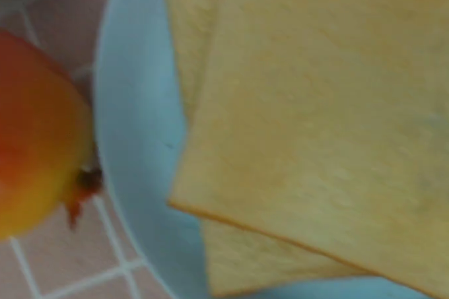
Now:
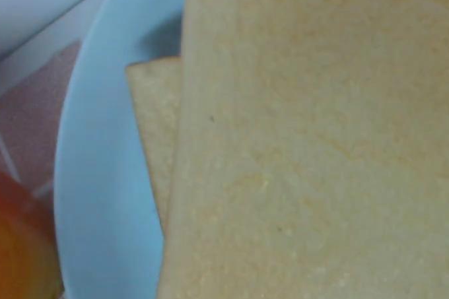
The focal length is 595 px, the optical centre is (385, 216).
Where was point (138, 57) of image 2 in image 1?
out of view
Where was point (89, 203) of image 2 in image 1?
[121, 81]
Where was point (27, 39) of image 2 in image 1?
out of view
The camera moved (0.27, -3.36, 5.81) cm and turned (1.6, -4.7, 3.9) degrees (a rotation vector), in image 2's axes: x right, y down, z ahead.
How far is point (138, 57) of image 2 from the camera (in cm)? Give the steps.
In image 1: out of view, so can't triangulate
Estimated depth ≈ 16.8 cm
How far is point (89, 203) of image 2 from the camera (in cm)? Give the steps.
In image 1: (121, 81)
Lens distortion: small
Without the rotation = (121, 81) rotated by (-1.6, 4.7, -3.9) degrees = (171, 118)
Parallax in y = 118 − 203 = -85 px
Pixels from centre = 118 − 216 = -98 px
Depth = (focal length × move down − pixels from centre × move ahead) ÷ parallax = (595 × (-3.36) − (-98) × 5.81) ÷ (-85) = (-1999.2 − (-569.38)) ÷ (-85) = -1429.82 ÷ (-85) = 16.8 cm
